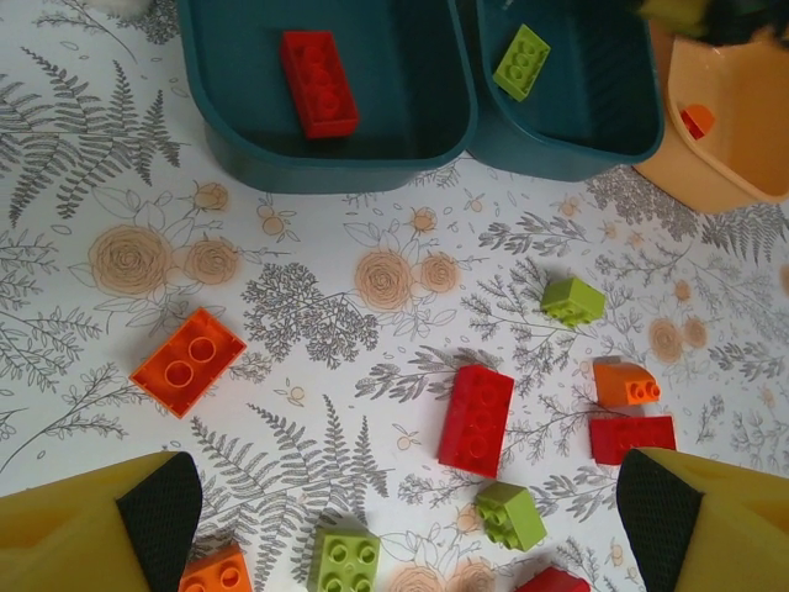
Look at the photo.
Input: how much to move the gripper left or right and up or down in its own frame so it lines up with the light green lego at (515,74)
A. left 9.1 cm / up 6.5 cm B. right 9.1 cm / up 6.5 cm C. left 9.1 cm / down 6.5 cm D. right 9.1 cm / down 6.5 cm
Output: B
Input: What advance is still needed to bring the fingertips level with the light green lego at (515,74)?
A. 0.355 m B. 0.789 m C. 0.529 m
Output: A
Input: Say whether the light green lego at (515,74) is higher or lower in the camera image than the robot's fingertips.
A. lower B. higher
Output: B
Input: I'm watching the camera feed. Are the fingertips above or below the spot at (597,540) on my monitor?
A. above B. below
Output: A
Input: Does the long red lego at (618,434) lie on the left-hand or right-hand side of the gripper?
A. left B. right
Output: B
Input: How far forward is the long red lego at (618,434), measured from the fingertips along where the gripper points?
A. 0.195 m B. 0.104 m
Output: A
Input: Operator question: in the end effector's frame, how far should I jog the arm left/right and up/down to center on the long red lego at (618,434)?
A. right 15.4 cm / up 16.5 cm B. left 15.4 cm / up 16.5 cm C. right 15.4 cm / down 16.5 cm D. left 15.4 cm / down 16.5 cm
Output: C
